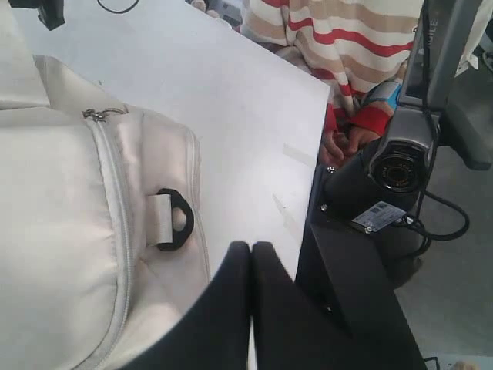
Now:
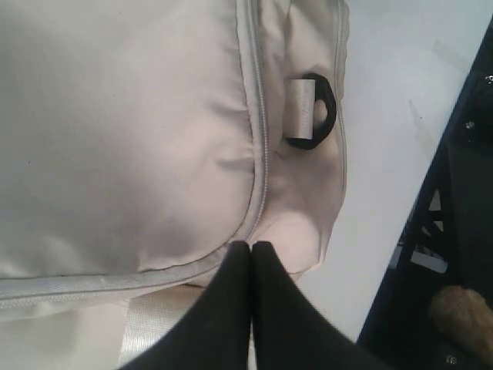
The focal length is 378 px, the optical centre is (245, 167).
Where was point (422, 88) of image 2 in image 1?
[280, 183]
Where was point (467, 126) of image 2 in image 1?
[322, 208]
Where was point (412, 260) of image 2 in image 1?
hidden
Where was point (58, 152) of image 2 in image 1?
out of view
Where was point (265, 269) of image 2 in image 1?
on the gripper
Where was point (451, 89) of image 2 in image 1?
[304, 181]
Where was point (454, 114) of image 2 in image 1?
[311, 200]
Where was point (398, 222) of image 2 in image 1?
hidden
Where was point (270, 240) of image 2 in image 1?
[137, 345]
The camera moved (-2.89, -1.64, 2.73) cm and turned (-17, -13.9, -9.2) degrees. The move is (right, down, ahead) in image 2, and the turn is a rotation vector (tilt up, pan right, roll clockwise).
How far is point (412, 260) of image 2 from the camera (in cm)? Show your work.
Same point in image 1: hidden, so can't triangulate
Estimated depth ≈ 46.2 cm
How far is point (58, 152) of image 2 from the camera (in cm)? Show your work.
Same point in image 1: out of view, so can't triangulate
Estimated depth ≈ 20.5 cm
